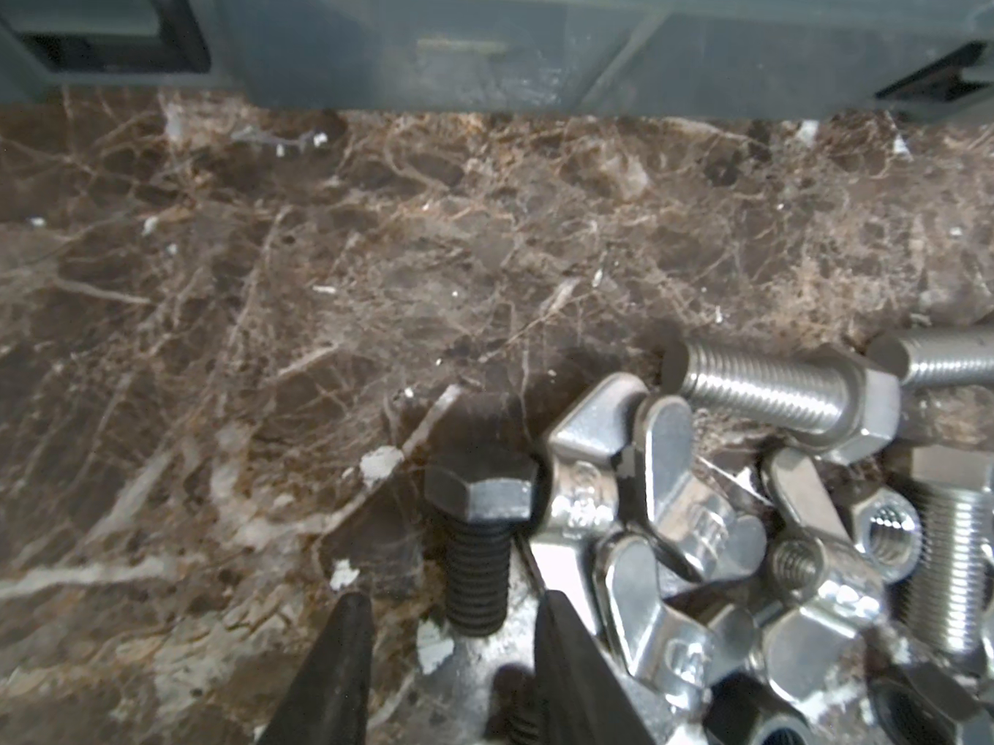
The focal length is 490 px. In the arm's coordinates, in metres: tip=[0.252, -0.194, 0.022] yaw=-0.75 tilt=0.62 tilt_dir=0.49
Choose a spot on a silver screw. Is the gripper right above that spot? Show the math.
Silver screw: at (829, 395)
Spot straight below the gripper: (437, 608)
Gap right in the image ≈ 0.093 m
Gap up in the image ≈ 0.041 m
Image right, in the arm's axes = (cos(yaw), sin(yaw)) = (cos(-0.75), sin(-0.75)) = (0.732, -0.682)
Image up, in the arm's axes = (-sin(yaw), cos(yaw)) = (0.682, 0.732)
Move = gap right × image right + gap up × image up = 0.093 × (0.732, -0.682) + 0.041 × (0.682, 0.732) = (0.096, -0.033) m
Goal = tip + move = (0.252, -0.194) + (0.096, -0.033) = (0.348, -0.227) m
Length of the move = √(0.096² + (-0.033)²) = 0.102 m
Lined up (within 0.02 m)? 0.102 ≥ 0.02, so no
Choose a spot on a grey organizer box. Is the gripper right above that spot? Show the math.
Grey organizer box: at (936, 12)
Spot straight below the gripper: (437, 608)
Gap right in the image ≈ 0.089 m
Gap up in the image ≈ 0.109 m
Image right, in the arm's axes = (cos(yaw), sin(yaw)) = (cos(-0.75), sin(-0.75)) = (0.732, -0.682)
Image up, in the arm's axes = (-sin(yaw), cos(yaw)) = (0.682, 0.732)
Move = gap right × image right + gap up × image up = 0.089 × (0.732, -0.682) + 0.109 × (0.682, 0.732) = (0.139, 0.019) m
Goal = tip + move = (0.252, -0.194) + (0.139, 0.019) = (0.391, -0.175) m
Length of the move = √(0.139² + 0.019²) = 0.140 m
Lined up (within 0.02 m)? 0.140 ≥ 0.02, so no
